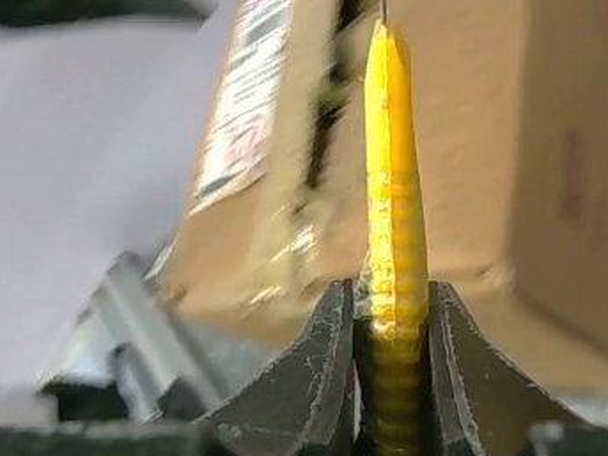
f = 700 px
The yellow knife located at <394, 155> lies at roughly 11.1 cm from the camera.
Point <504, 231> sits 21.0 cm from the camera.
Behind point <61, 423>, at a greater camera distance, sits point <85, 231>, by 30.4 cm.
Straight-line distance, point <61, 423> to the yellow knife located at <394, 155>: 39.9 cm.
As far as I can tell, point <227, 183> is 32.3 cm from the camera.
The real-world distance between point <532, 194> and point <227, 183> is approximately 15.0 cm.
As far as I can tell, point <126, 117> is 72.2 cm from the camera.
